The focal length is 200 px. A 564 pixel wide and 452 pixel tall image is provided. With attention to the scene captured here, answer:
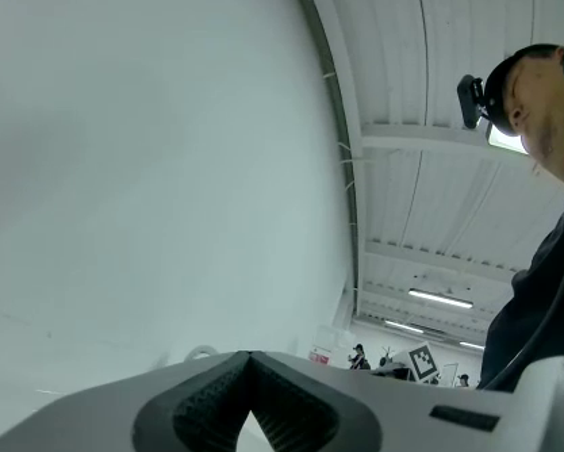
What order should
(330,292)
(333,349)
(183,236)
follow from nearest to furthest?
(183,236)
(333,349)
(330,292)

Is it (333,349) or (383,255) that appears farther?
(383,255)

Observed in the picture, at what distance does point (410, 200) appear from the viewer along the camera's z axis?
226.4 centimetres

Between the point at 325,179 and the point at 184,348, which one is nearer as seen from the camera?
the point at 184,348

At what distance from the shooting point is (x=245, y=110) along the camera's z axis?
0.68m

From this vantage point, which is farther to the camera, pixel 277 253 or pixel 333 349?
pixel 333 349

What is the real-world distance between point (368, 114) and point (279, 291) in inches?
64.13

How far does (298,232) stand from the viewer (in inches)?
47.35

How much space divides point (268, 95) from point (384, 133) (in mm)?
1223

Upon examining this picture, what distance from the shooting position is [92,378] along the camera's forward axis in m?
0.27

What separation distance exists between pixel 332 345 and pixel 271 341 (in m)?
0.42

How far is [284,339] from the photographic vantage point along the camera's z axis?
1.24m

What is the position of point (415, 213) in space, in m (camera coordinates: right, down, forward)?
(1.647, -0.186, 2.377)

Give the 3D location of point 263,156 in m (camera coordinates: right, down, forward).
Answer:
(-0.070, -0.277, 0.802)

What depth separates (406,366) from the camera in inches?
11.23

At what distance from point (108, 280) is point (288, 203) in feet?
2.79

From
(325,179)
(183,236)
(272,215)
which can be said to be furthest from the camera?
(325,179)

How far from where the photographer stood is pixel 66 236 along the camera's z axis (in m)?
0.25

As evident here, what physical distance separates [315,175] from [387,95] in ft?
3.08

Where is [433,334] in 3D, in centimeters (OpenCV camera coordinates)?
(469.6, 309.1, 508.6)

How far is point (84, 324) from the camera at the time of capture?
27.2cm

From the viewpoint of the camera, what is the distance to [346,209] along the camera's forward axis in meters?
2.46

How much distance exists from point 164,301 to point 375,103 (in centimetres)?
195.9
